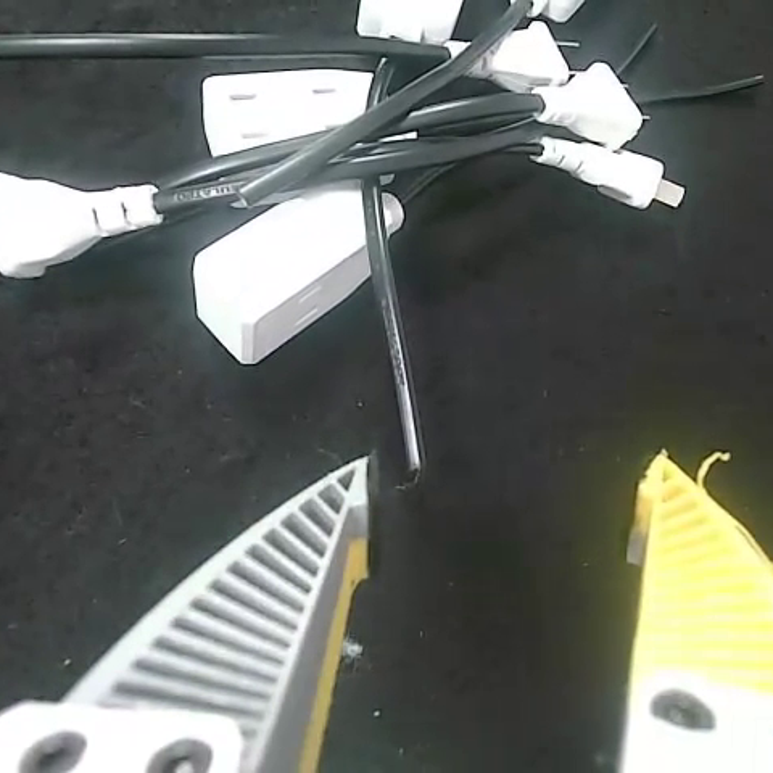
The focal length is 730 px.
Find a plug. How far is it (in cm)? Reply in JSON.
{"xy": [630, 177], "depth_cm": 21.4}
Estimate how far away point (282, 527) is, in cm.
10.6
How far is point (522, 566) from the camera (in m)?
0.19
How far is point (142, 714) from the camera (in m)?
0.07
